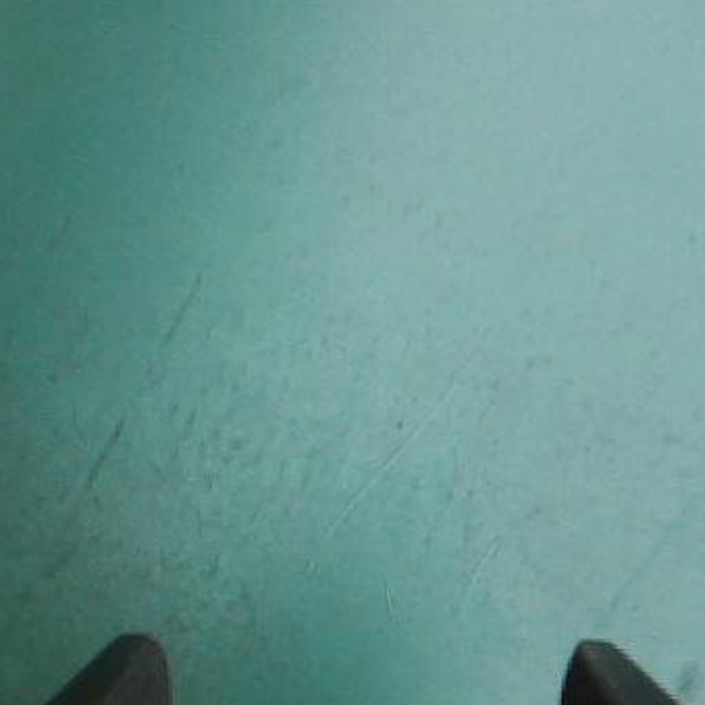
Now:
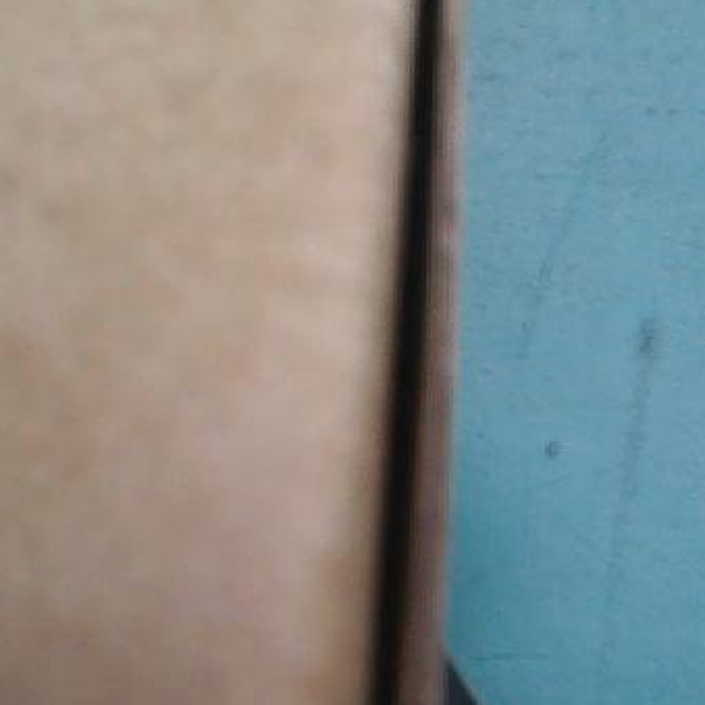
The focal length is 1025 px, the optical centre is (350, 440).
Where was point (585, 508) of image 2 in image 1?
out of view
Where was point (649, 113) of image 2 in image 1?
out of view
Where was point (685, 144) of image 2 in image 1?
out of view
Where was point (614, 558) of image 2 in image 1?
out of view
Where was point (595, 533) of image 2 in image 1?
out of view
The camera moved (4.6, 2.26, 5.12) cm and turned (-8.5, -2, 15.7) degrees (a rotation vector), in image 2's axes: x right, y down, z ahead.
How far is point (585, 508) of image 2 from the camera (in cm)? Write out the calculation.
Same point in image 1: out of view, so can't triangulate
Depth ≈ 26.8 cm
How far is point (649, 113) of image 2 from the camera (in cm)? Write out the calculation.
Same point in image 1: out of view, so can't triangulate
Depth ≈ 27.1 cm
